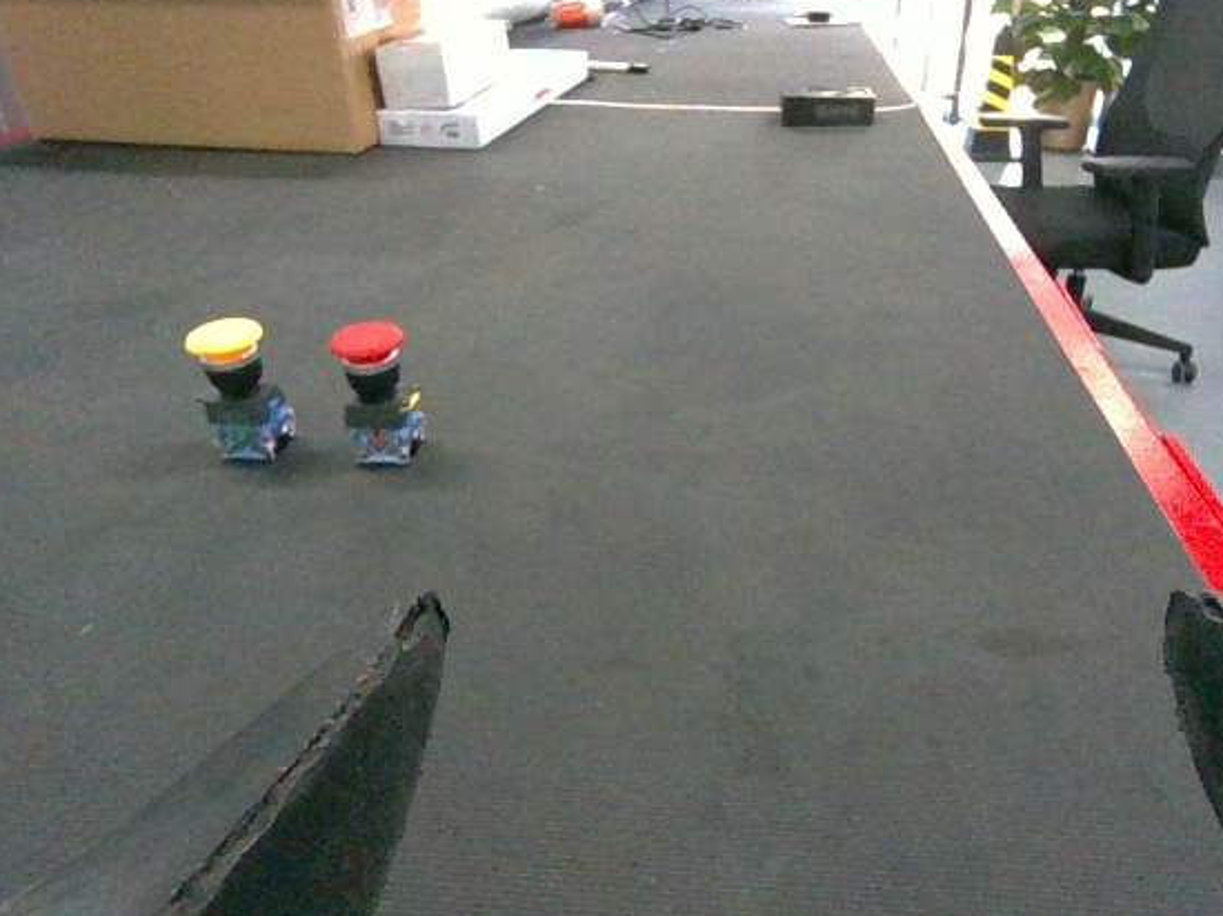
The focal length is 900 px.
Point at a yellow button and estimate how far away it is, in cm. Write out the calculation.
Position in the image: (227, 339)
Opposite edges: (185, 340), (259, 340)
Apparent span = 259 − 185 = 74 px
Actual span ≈ 4.1 cm
Depth = focal length × actual span / apparent span = 900 × 4.1 / 74 = 49.9 cm
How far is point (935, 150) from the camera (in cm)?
118.4
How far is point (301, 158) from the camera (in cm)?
111.5
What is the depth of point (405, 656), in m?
0.087
